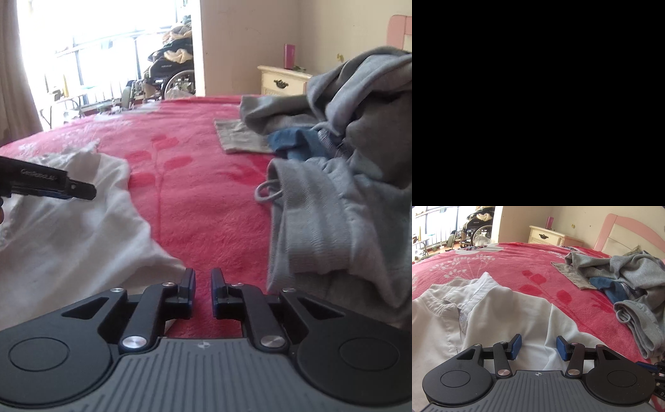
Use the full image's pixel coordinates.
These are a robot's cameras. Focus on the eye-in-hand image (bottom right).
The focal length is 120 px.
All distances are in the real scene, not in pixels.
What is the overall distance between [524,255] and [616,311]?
367 mm

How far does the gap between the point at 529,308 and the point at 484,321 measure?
0.074 metres

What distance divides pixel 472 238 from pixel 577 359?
1.987 metres

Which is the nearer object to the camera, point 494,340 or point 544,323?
point 494,340

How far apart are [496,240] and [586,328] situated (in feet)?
5.104

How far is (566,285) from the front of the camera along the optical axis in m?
0.320

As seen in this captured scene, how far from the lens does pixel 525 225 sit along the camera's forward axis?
1261 mm

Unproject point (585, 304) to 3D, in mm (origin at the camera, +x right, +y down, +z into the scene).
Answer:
(111, -14, 268)

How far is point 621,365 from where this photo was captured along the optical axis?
5.7 centimetres

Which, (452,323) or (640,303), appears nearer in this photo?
(452,323)

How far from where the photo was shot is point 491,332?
0.481 ft

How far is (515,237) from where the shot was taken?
1309mm

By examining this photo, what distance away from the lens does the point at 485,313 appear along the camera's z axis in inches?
6.06

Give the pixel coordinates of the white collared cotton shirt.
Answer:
[478, 317]

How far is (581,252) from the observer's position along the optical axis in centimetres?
71.1

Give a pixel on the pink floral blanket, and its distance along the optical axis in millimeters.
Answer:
(522, 269), 332 millimeters

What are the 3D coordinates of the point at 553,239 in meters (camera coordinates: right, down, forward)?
(0.146, -0.724, 1.051)

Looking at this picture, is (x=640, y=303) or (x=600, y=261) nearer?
(x=640, y=303)

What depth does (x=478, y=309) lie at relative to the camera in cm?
15.2
